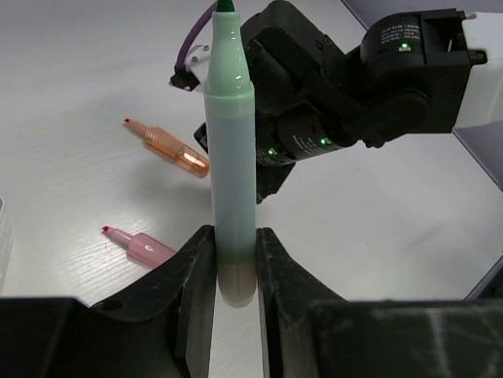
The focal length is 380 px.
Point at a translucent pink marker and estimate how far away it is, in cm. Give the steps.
Pixel: (142, 245)
Opposite edges: (131, 256), (142, 233)
Apparent size = sqrt((142 - 131)**2 + (256 - 233)**2) = 25 px
Actual size ~ 2.5 cm
Depth = focal length * actual size / apparent size = 380 * 2.5 / 25 = 38.0 cm
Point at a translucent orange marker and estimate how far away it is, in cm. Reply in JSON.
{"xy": [161, 142], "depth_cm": 45.7}
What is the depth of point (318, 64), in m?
0.260
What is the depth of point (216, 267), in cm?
10.1
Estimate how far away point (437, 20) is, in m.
0.256
